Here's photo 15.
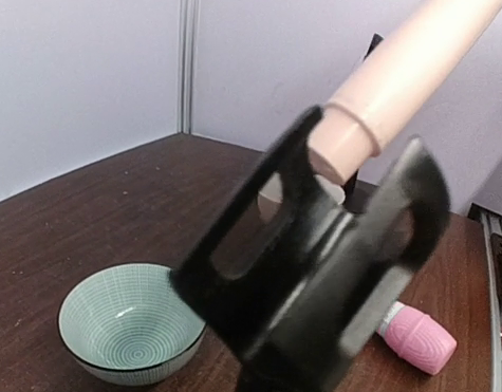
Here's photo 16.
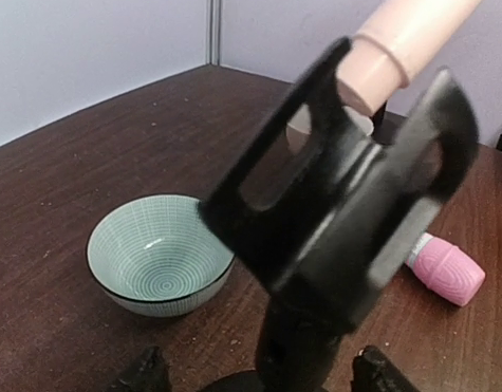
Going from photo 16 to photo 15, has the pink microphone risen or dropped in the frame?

dropped

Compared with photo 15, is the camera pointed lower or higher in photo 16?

lower

